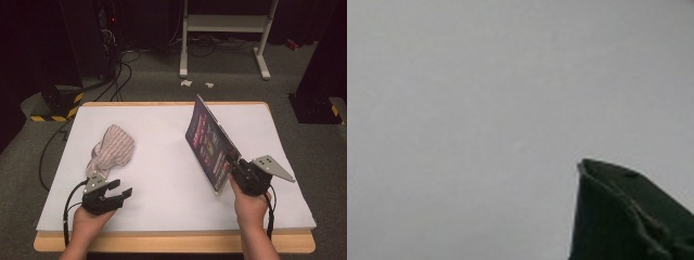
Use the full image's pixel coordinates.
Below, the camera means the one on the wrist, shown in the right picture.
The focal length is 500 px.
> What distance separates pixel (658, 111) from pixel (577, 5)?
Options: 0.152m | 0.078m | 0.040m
0.078m
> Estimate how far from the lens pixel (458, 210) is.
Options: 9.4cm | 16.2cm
16.2cm
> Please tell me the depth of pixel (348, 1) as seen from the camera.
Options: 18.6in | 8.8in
8.8in
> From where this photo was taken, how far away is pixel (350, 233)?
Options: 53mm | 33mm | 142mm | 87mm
142mm
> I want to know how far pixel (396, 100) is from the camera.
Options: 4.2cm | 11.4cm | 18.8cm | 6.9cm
18.8cm
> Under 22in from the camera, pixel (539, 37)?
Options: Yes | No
Yes
